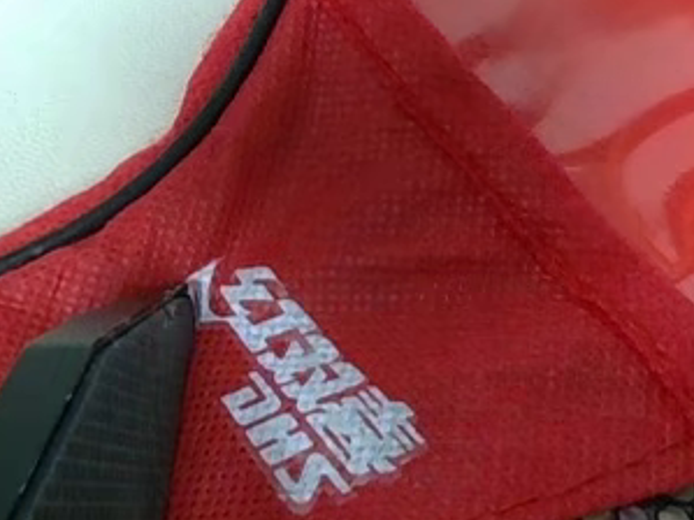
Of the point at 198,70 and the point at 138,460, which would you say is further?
the point at 198,70

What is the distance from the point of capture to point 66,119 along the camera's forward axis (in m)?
0.12

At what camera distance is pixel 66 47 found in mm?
126

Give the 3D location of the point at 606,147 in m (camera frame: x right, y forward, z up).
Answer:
(0.031, 0.107, 0.013)

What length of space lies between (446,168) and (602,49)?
0.089 feet

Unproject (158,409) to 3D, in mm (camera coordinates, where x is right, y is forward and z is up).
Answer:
(-18, 89, -14)

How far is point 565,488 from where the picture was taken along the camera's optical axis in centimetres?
8.7

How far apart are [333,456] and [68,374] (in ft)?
0.09

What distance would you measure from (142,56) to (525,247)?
0.06 metres

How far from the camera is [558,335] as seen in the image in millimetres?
96

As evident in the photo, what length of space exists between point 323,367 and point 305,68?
0.04 metres

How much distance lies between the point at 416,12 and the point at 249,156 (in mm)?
26

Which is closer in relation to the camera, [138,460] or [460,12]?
[138,460]

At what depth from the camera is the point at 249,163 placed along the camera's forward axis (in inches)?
4.24

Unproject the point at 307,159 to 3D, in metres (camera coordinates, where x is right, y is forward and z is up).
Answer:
(-0.004, 0.106, 0.012)

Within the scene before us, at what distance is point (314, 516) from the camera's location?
0.09 meters

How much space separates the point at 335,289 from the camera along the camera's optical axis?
0.10 meters

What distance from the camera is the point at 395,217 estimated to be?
0.10 metres

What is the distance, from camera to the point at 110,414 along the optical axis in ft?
0.25
